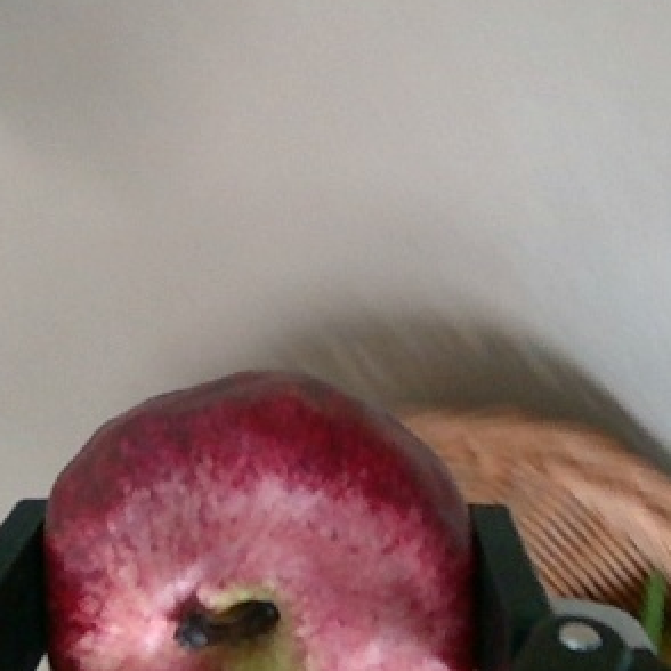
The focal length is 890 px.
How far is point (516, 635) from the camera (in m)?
0.117
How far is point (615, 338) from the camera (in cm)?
37.6
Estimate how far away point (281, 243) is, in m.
0.364
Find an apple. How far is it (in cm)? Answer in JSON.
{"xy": [261, 544], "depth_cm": 13.1}
